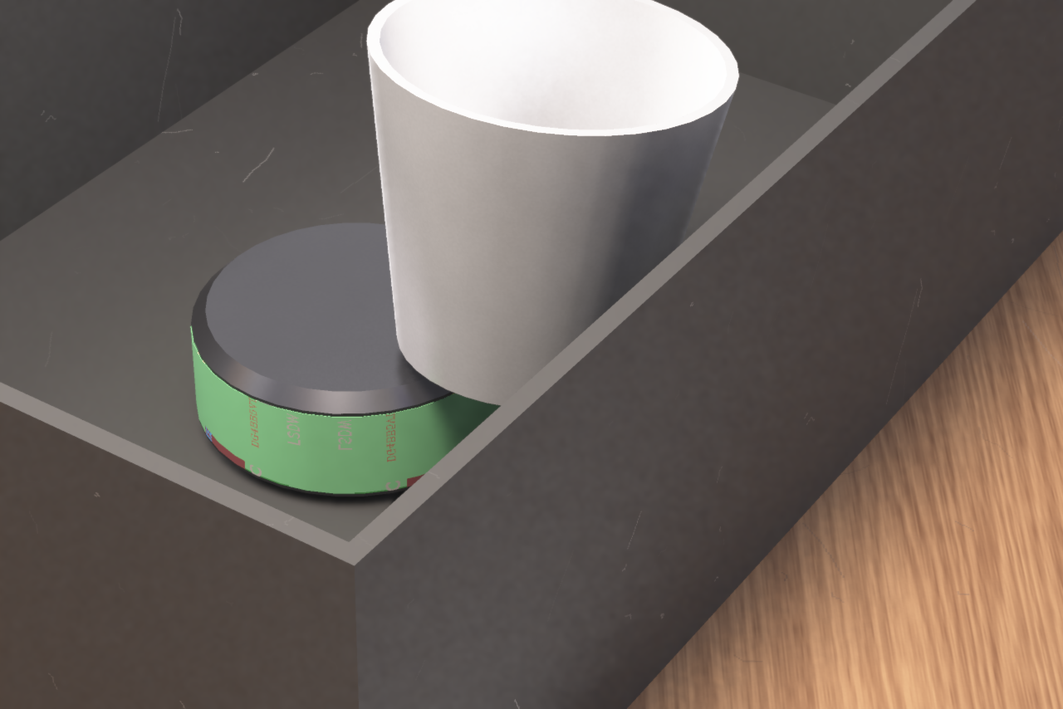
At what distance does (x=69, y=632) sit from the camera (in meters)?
0.562

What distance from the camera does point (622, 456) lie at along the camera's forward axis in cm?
58.3

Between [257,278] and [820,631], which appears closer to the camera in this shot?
[820,631]

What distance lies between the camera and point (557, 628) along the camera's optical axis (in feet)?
1.922

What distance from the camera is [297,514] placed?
27.11 inches

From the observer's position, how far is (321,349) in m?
0.688

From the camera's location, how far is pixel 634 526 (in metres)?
0.602

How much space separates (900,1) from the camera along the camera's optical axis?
0.823m

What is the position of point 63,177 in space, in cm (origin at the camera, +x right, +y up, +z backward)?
(-14.1, 5.3, -80.3)

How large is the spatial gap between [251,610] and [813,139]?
184 millimetres

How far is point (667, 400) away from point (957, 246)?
16.4 centimetres

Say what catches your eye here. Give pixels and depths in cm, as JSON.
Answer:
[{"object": "cup", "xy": [527, 197], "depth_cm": 61.8}]

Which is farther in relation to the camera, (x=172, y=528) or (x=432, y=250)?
(x=432, y=250)

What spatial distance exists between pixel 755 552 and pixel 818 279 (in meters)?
0.075

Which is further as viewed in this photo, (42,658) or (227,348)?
(227,348)

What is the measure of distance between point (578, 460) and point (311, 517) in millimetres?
142

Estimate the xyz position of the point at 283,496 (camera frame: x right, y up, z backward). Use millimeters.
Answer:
(-65, -37, -694)

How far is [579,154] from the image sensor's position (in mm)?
611
